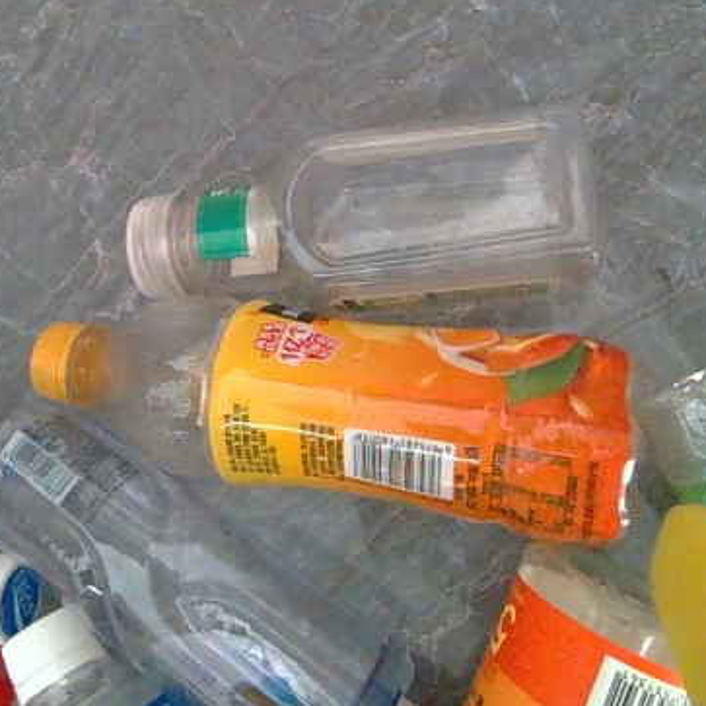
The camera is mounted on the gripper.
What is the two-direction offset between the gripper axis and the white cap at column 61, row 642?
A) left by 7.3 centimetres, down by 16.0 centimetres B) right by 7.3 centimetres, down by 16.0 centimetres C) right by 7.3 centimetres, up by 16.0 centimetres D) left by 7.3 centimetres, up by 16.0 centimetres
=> A) left by 7.3 centimetres, down by 16.0 centimetres
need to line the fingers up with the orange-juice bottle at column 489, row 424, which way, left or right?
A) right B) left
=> A) right
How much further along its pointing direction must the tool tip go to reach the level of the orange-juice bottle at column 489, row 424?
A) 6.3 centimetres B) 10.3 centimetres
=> B) 10.3 centimetres
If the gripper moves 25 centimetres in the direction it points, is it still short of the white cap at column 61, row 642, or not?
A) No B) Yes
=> A) No
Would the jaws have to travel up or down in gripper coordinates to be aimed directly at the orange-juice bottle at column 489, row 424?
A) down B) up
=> A) down
